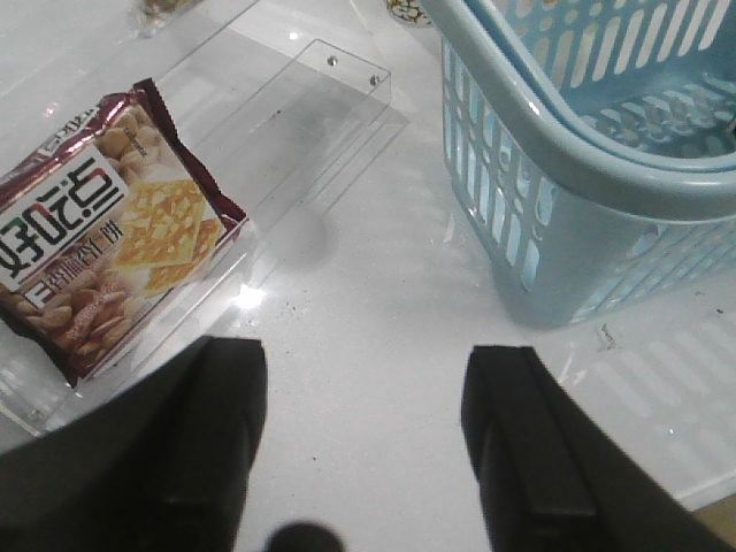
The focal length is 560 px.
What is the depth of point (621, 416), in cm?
33.4
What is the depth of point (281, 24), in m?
0.55
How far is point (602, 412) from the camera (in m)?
0.34
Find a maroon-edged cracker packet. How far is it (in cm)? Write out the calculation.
Pixel: (113, 213)
Endpoints: (36, 150), (160, 299)
Size in pixels = √((160 - 36)² + (299 - 150)²) = 194 px
Actual size ≈ 11.1 cm
Distance from the camera = focal length × actual size / size in pixels = 560 × 11.1 / 194 = 32.0 cm
